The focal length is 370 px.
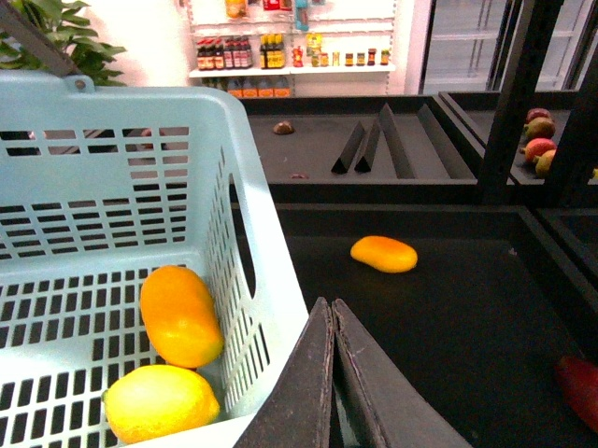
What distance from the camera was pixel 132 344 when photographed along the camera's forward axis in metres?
0.354

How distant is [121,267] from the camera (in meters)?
0.407

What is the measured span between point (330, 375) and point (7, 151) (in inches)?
14.00

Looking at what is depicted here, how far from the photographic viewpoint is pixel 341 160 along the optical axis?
1.061 m

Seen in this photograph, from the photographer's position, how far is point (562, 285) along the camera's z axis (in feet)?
2.013

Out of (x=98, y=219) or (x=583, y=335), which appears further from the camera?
(x=583, y=335)

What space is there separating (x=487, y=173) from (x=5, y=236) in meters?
0.811

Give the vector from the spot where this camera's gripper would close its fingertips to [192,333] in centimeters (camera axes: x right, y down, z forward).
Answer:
(-10.0, 6.8, 21.7)

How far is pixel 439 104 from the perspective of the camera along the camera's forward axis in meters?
1.319

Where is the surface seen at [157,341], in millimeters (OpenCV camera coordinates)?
(-123, 97, 320)

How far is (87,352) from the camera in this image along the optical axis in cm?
34.6

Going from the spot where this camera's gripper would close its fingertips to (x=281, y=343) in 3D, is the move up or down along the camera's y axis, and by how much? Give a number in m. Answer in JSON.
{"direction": "down", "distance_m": 0.035}

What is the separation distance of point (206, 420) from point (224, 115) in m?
0.241

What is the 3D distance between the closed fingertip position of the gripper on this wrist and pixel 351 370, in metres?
0.027

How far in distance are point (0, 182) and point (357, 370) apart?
366 mm

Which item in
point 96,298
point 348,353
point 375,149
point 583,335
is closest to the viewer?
point 348,353

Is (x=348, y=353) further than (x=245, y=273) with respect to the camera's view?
No

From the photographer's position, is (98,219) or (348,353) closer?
(348,353)

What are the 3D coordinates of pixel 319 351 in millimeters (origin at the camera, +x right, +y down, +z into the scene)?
(4, 25, 76)

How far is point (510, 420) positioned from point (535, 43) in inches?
23.53

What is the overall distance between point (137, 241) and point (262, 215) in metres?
0.220

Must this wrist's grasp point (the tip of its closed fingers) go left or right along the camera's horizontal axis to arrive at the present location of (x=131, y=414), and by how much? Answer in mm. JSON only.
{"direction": "left", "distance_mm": 130}

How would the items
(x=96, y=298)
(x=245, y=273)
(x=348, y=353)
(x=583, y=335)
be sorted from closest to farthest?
(x=348, y=353) → (x=245, y=273) → (x=96, y=298) → (x=583, y=335)

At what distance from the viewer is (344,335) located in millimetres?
81

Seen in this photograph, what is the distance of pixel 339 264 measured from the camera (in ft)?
2.387

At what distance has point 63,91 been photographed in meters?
0.285

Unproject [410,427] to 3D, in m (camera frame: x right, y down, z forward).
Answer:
(0.018, 0.032, 0.059)
